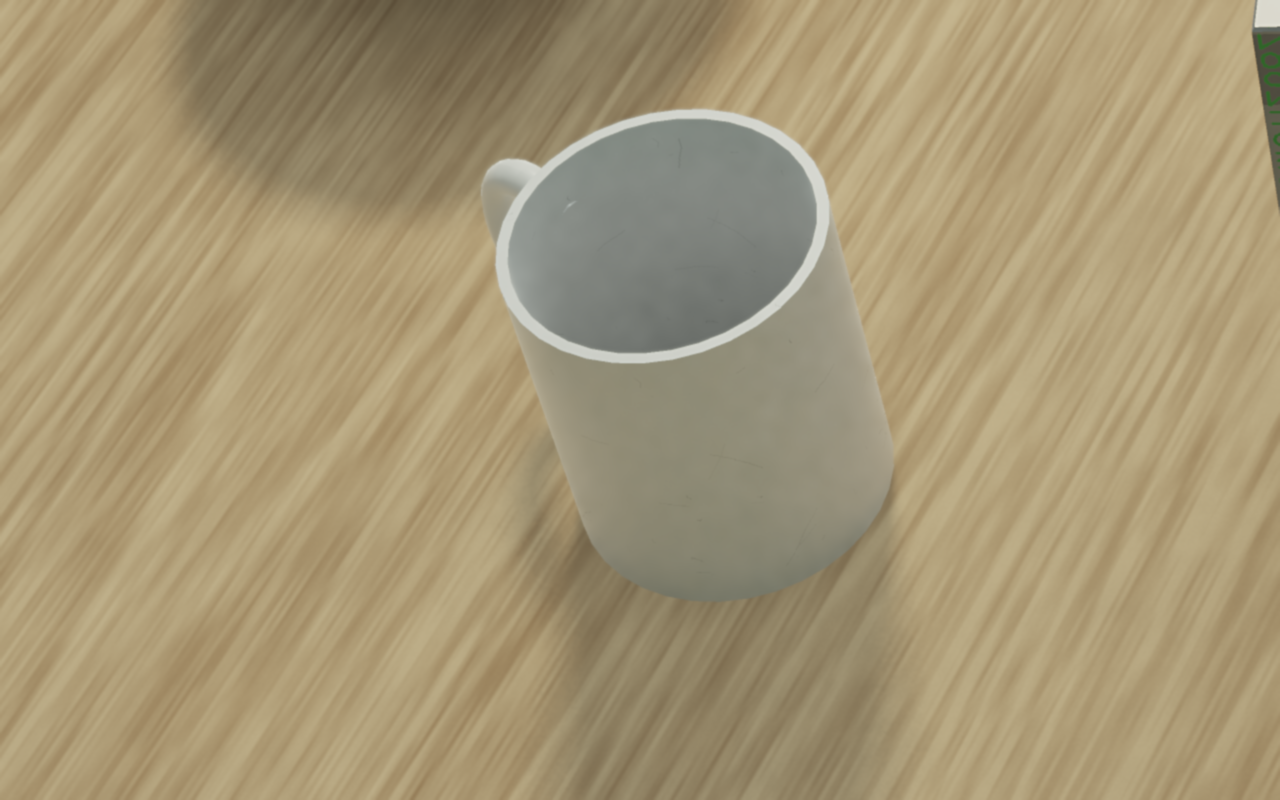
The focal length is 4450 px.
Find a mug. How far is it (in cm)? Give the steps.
Pixel: (723, 416)
Opposite edges: (631, 119), (757, 595)
Apparent size = √((757 - 631)² + (595 - 119)²) = 492 px
Actual size ≈ 12.6 cm
Depth = focal length · actual size / apparent size = 4450 · 12.6 / 492 = 114.0 cm
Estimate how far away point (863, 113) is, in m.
1.245
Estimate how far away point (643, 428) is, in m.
1.092
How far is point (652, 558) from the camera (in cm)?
113.6
